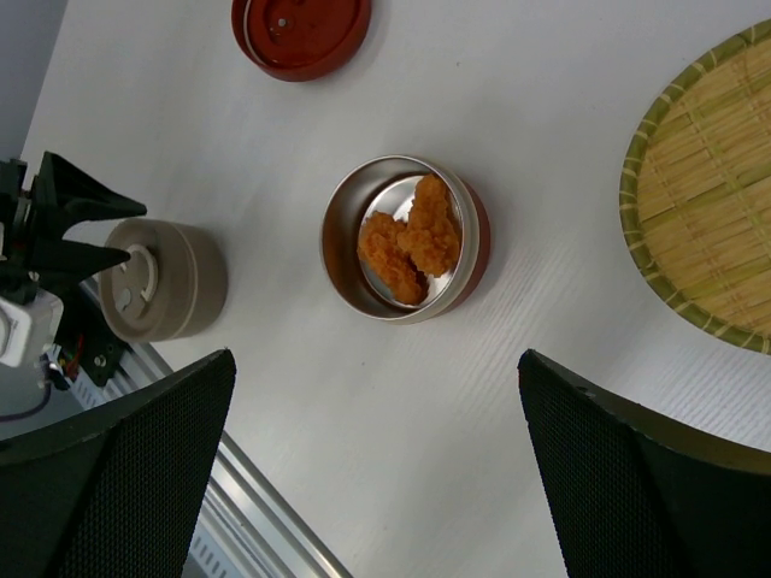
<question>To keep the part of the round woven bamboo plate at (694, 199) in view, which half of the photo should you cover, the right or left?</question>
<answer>left</answer>
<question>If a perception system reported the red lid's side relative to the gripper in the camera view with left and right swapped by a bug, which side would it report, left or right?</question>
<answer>right</answer>
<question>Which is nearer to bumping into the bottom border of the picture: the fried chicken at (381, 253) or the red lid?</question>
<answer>the fried chicken</answer>
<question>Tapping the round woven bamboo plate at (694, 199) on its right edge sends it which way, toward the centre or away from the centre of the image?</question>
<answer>toward the centre</answer>
